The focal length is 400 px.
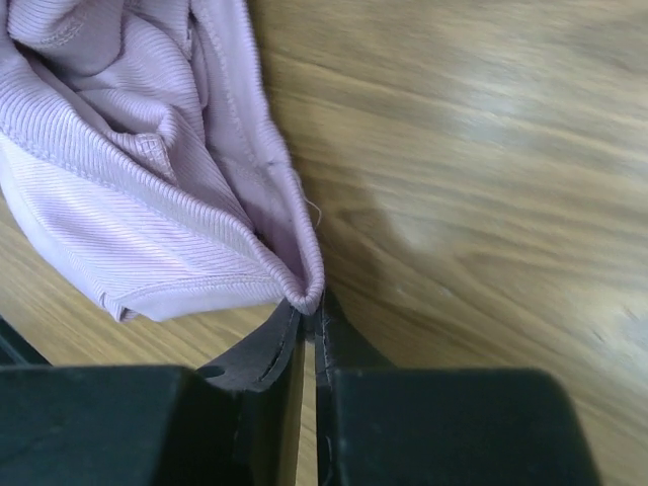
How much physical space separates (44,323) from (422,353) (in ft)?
0.866

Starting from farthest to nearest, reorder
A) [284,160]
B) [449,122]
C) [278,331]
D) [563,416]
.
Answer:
[284,160]
[449,122]
[278,331]
[563,416]

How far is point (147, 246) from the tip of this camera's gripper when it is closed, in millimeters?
65

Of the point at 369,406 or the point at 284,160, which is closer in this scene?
the point at 369,406

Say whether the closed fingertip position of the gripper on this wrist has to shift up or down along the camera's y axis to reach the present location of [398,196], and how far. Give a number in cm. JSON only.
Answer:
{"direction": "up", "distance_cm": 3.5}

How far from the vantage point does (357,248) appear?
0.467 feet

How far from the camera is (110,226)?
151 millimetres

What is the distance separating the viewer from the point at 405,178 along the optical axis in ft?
0.426

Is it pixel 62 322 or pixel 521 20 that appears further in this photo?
pixel 62 322

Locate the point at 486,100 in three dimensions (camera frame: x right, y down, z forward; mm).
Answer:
(46, -42, 114)

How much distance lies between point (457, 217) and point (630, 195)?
44 mm

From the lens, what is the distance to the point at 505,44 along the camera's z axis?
0.110m

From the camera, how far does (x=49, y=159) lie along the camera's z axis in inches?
5.24

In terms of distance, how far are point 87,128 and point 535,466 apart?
145mm

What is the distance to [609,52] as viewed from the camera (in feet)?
0.324

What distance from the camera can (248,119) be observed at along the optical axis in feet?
0.479

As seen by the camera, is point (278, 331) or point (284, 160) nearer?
point (278, 331)

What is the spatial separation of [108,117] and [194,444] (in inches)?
5.31

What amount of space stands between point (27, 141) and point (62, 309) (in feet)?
0.541

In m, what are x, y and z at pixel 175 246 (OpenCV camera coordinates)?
(-0.055, 0.000, 0.146)

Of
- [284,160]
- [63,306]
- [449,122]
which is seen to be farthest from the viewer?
[63,306]

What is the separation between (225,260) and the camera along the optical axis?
0.143 metres

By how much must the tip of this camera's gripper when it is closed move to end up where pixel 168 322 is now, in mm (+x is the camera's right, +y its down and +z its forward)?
(-75, 20, 54)

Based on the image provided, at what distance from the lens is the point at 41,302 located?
26.9cm

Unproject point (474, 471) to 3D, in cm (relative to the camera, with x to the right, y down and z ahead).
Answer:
(1.1, 1.6, 2.9)

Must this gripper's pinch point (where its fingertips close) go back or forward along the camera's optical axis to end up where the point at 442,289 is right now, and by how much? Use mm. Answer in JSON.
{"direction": "back", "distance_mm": 20}

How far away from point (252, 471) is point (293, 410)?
41mm
